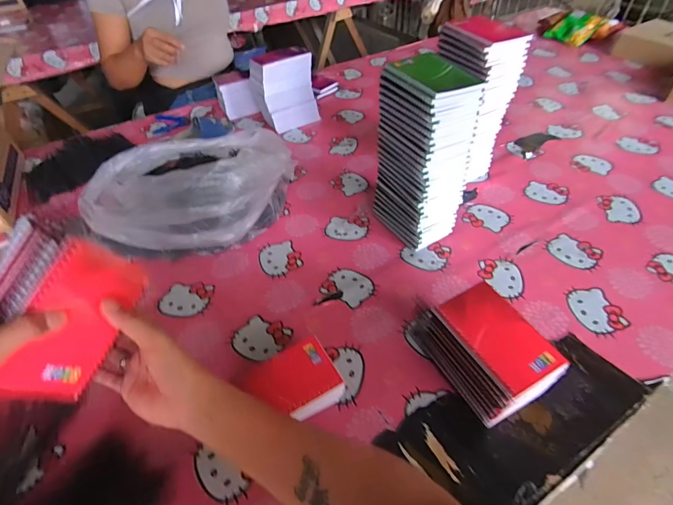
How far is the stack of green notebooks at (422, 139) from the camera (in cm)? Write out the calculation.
Opposite edges: (440, 55), (405, 245)
Physical span ~ 32.5 cm
Span in the image = sqrt((440 - 405)**2 + (245 - 55)**2) = 193 px
Focal length ~ 370 px
Depth = focal length * physical span / span in the image = 370 * 32.5 / 193 = 62.3 cm
